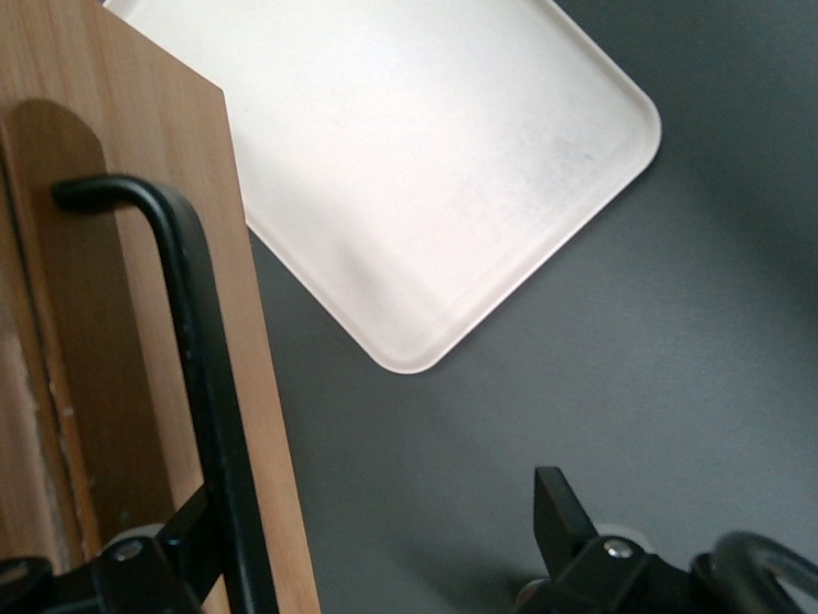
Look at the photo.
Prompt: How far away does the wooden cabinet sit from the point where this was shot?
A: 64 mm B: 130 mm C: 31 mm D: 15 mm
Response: B

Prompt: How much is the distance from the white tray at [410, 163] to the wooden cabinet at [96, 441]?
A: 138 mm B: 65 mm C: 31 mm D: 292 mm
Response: D

